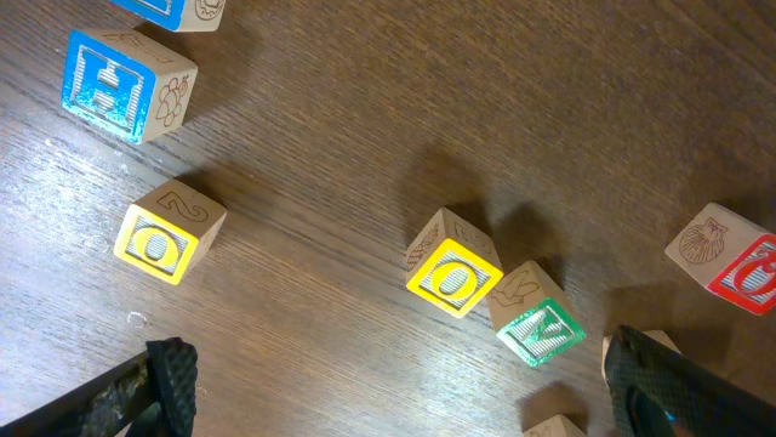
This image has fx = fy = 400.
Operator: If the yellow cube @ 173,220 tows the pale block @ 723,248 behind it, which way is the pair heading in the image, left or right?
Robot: Left
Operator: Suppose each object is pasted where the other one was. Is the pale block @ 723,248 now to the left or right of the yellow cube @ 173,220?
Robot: Left
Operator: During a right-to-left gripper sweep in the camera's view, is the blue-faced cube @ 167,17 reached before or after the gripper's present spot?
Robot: After
